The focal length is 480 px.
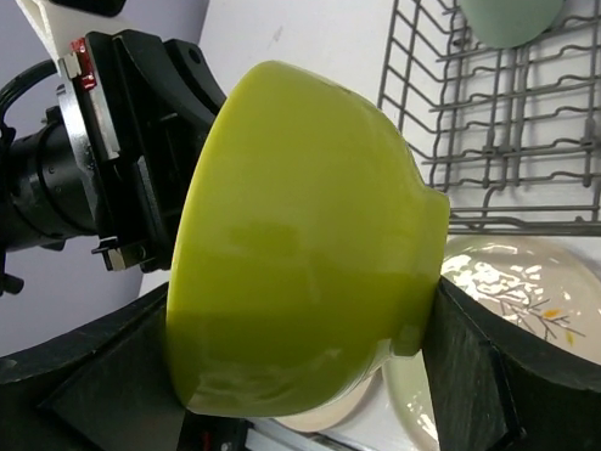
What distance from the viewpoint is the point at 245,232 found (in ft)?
0.34

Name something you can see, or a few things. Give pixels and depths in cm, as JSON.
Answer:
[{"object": "rack", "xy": [561, 116], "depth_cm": 40.1}, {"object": "bowl", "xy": [293, 237], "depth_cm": 10.7}]

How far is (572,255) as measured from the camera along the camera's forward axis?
0.36m

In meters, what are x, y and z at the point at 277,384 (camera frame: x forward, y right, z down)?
(0.113, -0.005, 0.038)

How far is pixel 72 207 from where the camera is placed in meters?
0.23

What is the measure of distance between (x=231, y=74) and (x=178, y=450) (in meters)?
0.58

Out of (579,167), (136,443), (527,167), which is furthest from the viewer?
(527,167)

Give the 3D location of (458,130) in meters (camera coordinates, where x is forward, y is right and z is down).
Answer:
(0.471, 0.158, -0.095)

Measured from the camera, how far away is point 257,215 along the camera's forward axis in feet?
0.35

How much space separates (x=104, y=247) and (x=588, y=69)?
1.333ft

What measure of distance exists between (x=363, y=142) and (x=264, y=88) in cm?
2.8

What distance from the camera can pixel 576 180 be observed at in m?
0.38

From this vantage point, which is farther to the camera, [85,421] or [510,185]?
[510,185]

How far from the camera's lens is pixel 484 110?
0.46 metres

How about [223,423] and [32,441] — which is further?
[223,423]

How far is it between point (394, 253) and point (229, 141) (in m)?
0.05

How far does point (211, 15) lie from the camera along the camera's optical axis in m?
0.92

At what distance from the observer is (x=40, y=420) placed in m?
0.07
